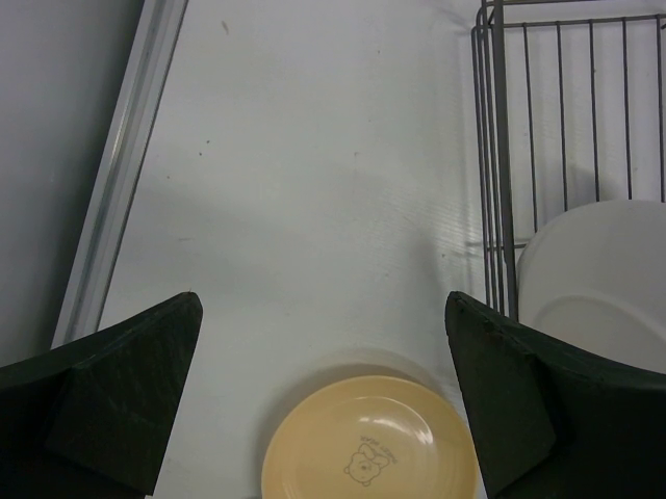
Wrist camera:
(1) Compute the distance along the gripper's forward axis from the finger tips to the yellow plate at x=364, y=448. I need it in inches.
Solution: Approx. 0.8 in.
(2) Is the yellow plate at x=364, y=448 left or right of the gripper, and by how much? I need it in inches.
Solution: 1.3 in to the right.
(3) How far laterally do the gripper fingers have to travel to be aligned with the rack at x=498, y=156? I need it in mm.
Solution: 152 mm to the right.
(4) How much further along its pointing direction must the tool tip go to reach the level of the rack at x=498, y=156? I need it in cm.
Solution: Approx. 21.6 cm.
